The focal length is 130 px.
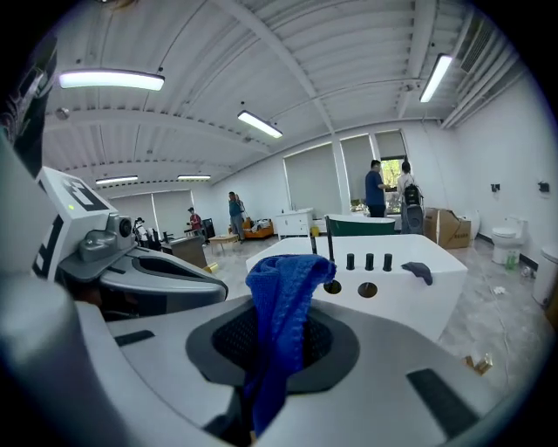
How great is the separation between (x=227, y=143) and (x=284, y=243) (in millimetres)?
3200

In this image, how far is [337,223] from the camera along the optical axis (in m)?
2.21

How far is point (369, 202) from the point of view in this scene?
2.34 meters

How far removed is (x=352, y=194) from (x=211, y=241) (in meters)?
4.07

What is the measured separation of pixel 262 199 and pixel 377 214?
3398 millimetres

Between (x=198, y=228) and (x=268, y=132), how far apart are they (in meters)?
3.95

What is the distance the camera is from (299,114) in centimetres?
228.5

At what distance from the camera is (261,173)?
4.25m

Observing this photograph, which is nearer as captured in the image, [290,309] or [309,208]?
[290,309]

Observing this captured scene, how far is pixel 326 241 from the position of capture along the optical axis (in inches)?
49.30

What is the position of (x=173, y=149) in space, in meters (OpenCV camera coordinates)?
(-2.511, -2.012, 2.478)

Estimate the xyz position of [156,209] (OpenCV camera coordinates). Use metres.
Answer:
(-4.401, -0.792, 3.879)

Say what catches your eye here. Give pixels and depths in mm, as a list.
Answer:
- blue cloth (283, 280): 84 mm

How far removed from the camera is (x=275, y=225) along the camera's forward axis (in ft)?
14.76

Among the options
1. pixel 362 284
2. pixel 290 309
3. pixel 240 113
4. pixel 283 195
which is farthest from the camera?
pixel 283 195

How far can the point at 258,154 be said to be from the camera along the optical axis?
13.098 ft

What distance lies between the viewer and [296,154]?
3666mm

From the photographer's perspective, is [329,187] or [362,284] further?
[329,187]
